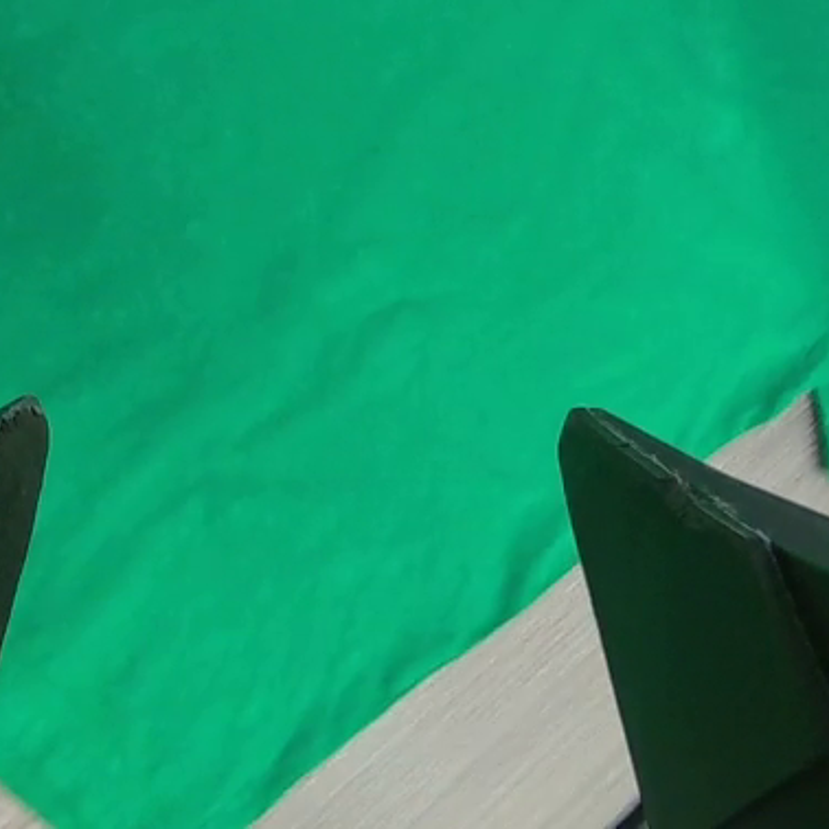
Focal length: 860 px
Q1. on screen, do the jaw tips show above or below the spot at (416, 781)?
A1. above

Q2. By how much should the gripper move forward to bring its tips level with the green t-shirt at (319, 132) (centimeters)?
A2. around 14 centimeters

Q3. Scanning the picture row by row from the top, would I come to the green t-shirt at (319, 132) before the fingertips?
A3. yes

